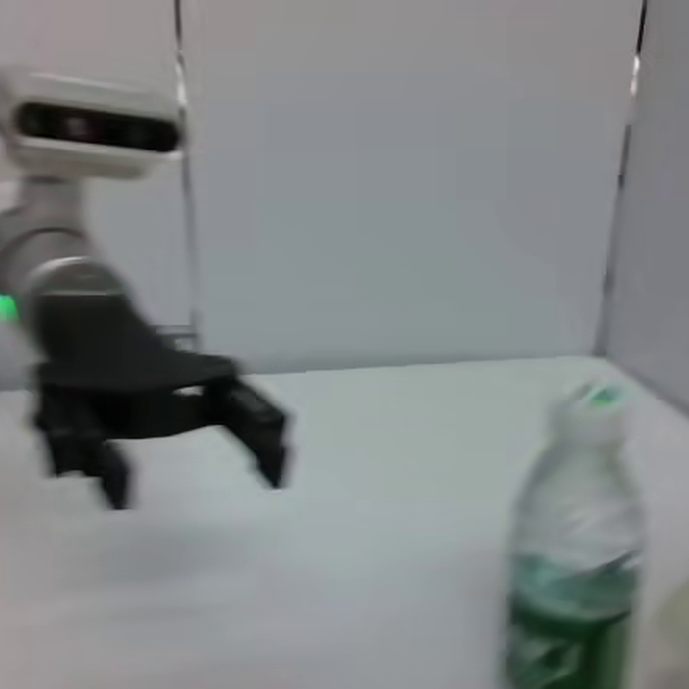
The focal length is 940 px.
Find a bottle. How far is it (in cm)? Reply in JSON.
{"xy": [577, 547], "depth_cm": 40.3}
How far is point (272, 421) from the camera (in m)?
0.44
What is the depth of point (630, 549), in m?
0.41
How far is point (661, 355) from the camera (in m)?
0.86
